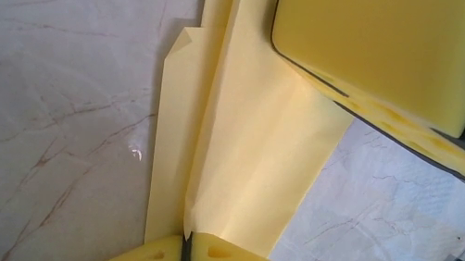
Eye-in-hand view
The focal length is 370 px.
the yellow paper sheet near (268, 132) distance from lens ... 9.8 centimeters
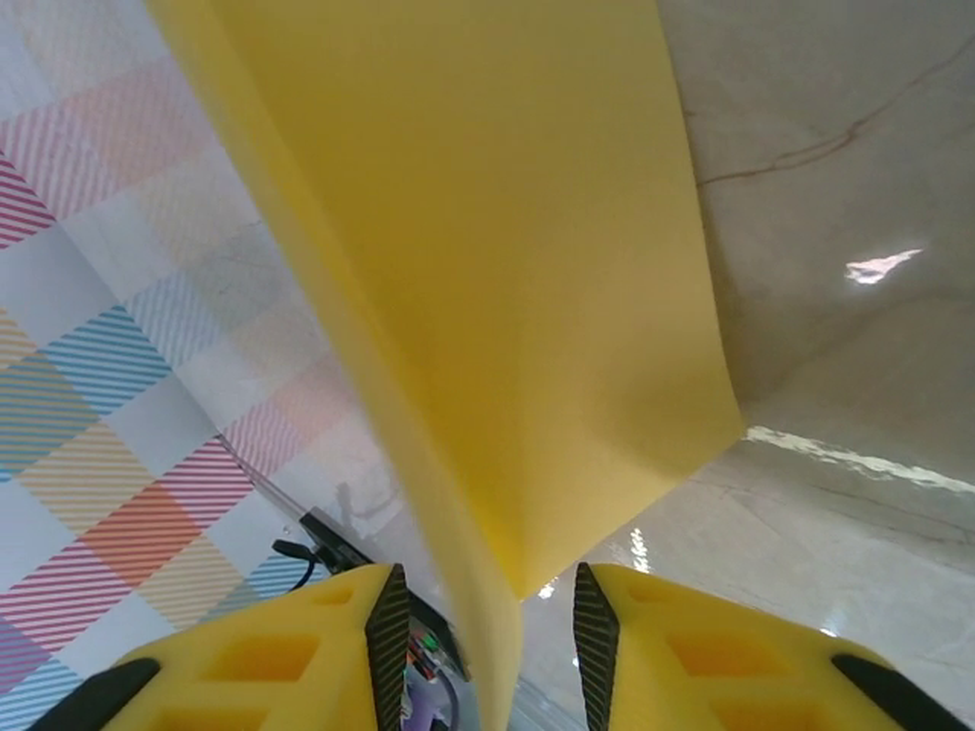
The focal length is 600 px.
the yellow paper sheet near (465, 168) distance from lens ... 8.7 centimeters
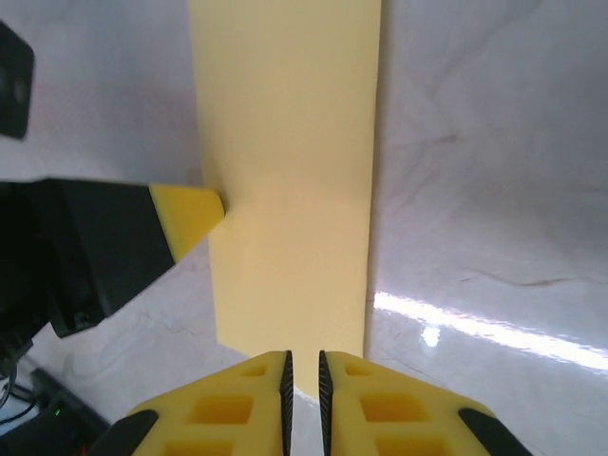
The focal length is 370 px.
the yellow paper near (286, 70) distance from lens ... 15.3 centimeters
